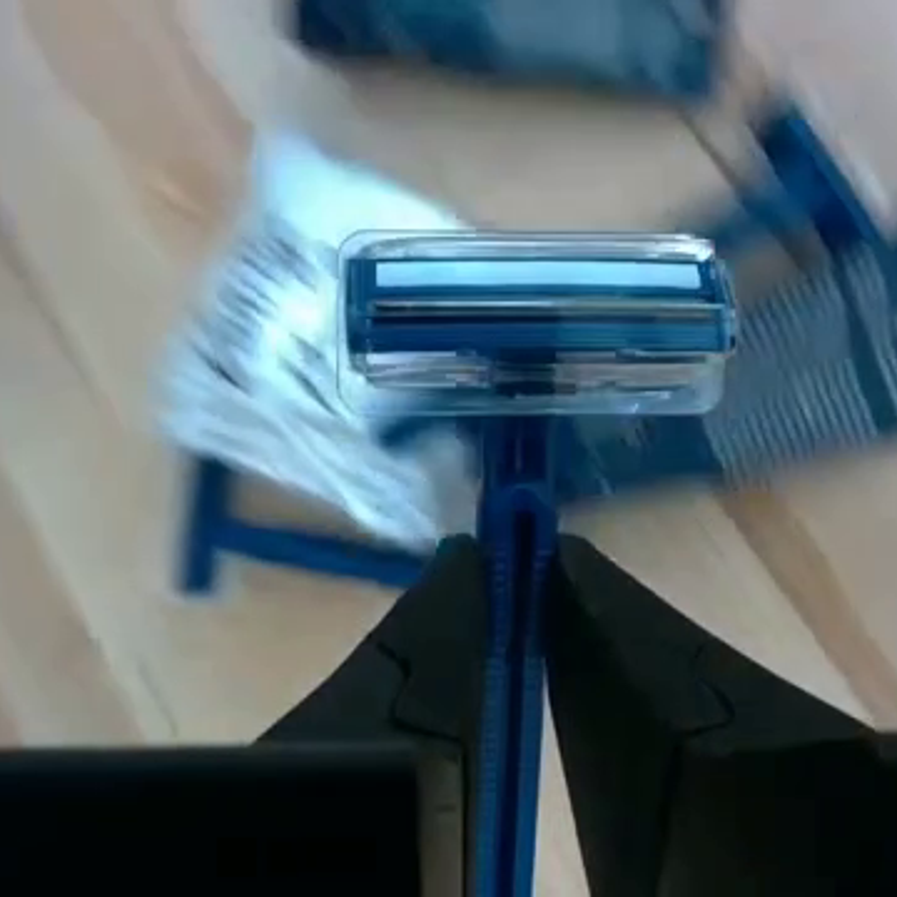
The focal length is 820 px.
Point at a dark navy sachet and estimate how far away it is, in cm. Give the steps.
Position in the image: (624, 46)
Edges: (320, 49), (716, 49)
Size in the image = 716 - 320 = 396 px
Physical size ≈ 9.4 cm
Depth = focal length * physical size / size in the image = 820 * 9.4 / 396 = 19.5 cm
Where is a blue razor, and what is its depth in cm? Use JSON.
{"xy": [514, 332], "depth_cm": 8.3}
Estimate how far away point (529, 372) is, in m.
0.086
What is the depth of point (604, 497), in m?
0.170
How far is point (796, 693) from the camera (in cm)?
6.5
